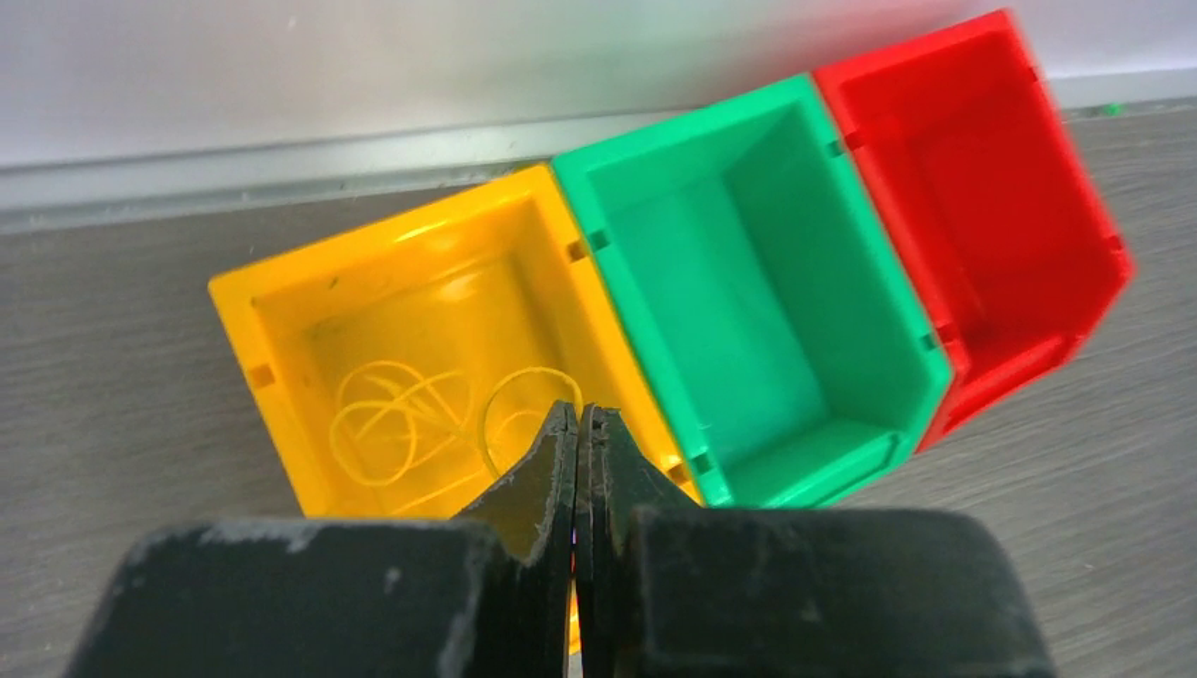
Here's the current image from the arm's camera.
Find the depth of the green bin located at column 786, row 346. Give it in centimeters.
Seen from the camera, the green bin located at column 786, row 346 lies at a depth of 31.6 cm.
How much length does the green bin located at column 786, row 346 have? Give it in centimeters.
The actual length of the green bin located at column 786, row 346 is close to 18.0 cm.
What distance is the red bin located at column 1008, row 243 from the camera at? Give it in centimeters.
The estimated depth of the red bin located at column 1008, row 243 from the camera is 32.5 cm.
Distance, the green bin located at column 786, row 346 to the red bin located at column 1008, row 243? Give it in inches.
Between the green bin located at column 786, row 346 and the red bin located at column 1008, row 243, the distance is 5.3 in.
